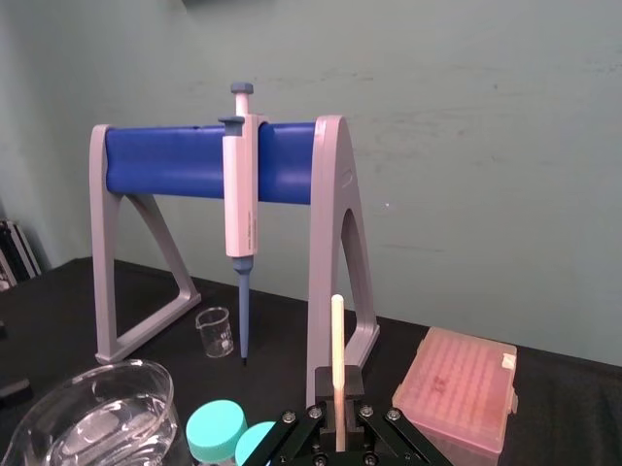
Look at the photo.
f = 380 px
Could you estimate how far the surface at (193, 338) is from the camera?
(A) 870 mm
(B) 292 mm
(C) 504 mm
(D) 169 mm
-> (C)
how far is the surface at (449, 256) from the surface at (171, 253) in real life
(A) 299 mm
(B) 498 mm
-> (B)
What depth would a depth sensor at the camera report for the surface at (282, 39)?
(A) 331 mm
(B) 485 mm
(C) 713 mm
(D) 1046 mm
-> (C)
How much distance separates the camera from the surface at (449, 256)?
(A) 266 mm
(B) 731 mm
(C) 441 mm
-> (B)
